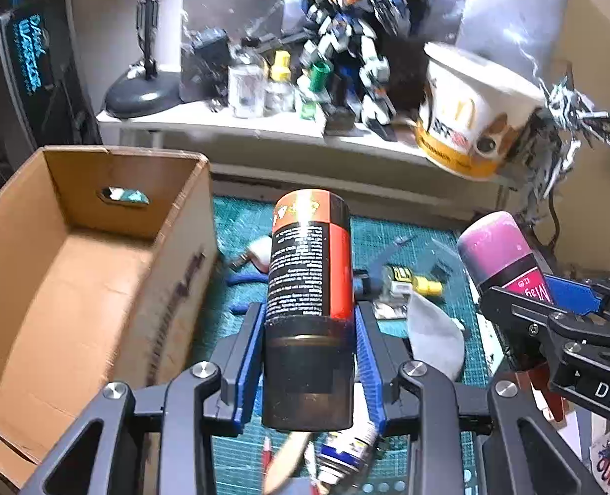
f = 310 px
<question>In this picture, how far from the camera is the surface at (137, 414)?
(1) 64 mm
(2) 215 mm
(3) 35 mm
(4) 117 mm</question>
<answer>1</answer>
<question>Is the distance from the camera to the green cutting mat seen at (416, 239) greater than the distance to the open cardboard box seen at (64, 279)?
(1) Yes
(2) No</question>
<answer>1</answer>
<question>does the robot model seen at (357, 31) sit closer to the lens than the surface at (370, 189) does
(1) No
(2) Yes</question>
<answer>2</answer>
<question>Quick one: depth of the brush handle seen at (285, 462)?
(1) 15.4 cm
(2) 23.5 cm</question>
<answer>2</answer>
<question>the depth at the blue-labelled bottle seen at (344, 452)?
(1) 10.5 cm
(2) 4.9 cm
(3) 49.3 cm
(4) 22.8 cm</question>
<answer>4</answer>
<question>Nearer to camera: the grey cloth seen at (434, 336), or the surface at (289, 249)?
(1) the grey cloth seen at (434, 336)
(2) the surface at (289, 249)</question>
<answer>2</answer>
